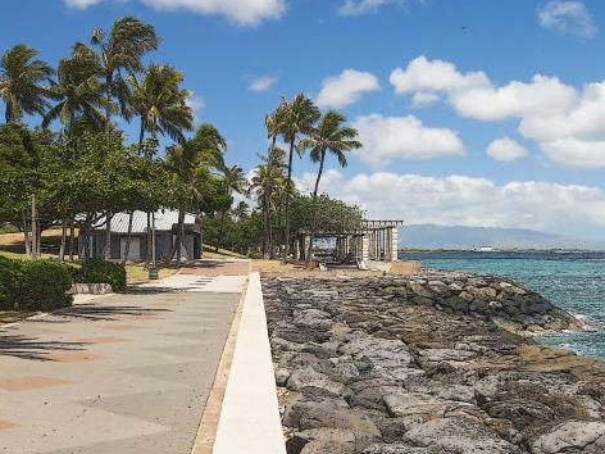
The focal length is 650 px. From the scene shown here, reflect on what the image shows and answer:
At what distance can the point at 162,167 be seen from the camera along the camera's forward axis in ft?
103

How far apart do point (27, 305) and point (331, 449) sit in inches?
551

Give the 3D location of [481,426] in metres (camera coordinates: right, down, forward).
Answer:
(1.94, 2.16, 6.84)

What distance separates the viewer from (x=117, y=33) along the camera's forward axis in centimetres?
3742

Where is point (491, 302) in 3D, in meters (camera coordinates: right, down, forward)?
(8.78, 3.48, 29.69)

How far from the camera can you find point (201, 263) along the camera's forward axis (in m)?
55.4

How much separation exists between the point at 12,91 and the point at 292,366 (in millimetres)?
47446

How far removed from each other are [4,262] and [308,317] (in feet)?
26.7

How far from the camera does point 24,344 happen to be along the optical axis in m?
11.8

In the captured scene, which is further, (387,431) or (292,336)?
(292,336)

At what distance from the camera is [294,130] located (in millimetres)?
54406

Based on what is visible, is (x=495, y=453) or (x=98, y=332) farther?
(x=98, y=332)

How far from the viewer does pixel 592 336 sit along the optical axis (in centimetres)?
2360

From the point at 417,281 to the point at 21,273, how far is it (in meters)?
20.1

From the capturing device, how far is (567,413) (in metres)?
7.63

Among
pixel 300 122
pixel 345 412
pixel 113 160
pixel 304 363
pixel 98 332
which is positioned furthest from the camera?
pixel 300 122

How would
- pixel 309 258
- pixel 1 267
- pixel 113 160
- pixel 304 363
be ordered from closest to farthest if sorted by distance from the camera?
pixel 304 363
pixel 1 267
pixel 113 160
pixel 309 258

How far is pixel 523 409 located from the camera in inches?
300

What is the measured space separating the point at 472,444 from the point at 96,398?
173 inches

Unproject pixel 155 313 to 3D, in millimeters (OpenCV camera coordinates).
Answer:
(-4077, 2430, 18249)

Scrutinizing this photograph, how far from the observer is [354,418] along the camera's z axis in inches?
274

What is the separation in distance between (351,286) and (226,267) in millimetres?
20670

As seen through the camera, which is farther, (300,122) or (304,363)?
(300,122)
